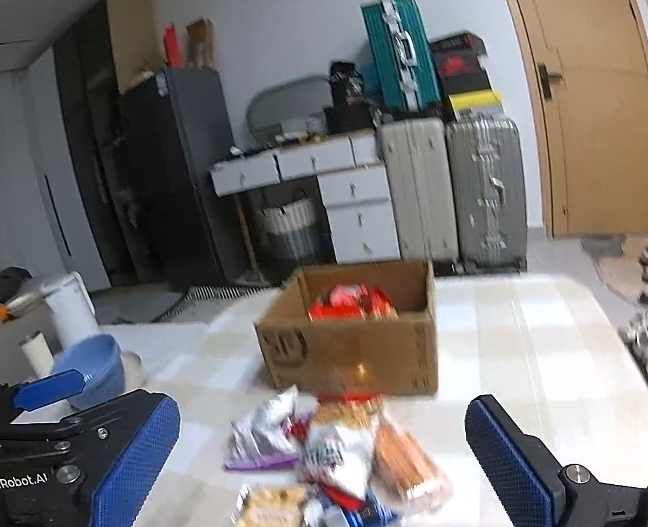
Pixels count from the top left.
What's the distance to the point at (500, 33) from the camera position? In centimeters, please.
165.6 cm

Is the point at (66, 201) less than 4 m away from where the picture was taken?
yes

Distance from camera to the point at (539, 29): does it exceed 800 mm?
yes

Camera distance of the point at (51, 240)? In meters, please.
2.897 m

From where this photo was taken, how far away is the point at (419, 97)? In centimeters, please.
161.9 cm

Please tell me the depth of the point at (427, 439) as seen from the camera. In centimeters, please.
32.4 cm

